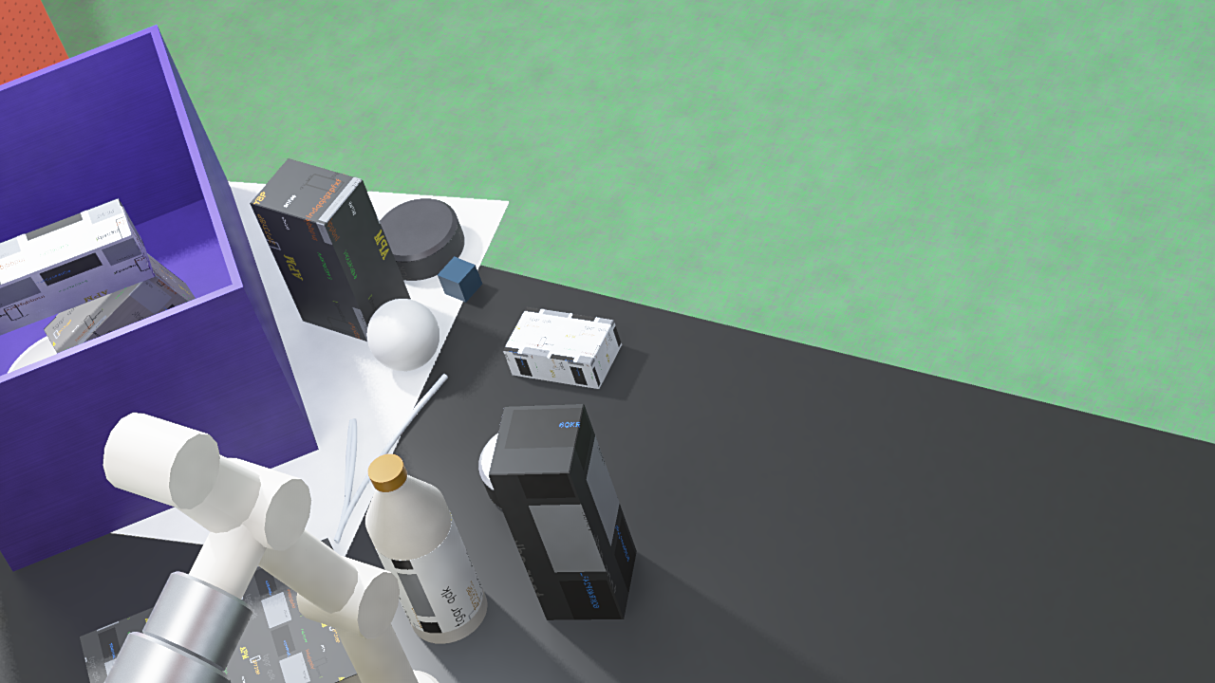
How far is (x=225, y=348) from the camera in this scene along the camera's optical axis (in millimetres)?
2532

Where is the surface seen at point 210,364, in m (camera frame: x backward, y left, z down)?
(-2.539, 0.350, 0.021)

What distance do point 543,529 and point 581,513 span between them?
42 millimetres

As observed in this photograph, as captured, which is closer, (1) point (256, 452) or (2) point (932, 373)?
(1) point (256, 452)

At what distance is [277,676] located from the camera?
244.7cm

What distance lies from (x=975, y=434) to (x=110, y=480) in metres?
0.804

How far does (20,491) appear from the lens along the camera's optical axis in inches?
101.18

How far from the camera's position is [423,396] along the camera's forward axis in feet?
8.740

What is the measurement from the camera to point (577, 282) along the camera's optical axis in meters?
3.942

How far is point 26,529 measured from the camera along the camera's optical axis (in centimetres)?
260.2

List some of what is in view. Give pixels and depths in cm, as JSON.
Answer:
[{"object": "cube", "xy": [459, 279], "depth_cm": 271.8}, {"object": "ball", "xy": [403, 335], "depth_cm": 264.1}]

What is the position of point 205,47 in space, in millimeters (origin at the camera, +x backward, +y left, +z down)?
(-4486, 627, -458)

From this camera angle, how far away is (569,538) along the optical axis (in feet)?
7.733

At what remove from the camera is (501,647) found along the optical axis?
244.1 centimetres

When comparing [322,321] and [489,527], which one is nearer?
[489,527]

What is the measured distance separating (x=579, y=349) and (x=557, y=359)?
2.2cm

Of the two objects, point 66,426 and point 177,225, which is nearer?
point 66,426

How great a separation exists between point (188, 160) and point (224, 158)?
1423 millimetres
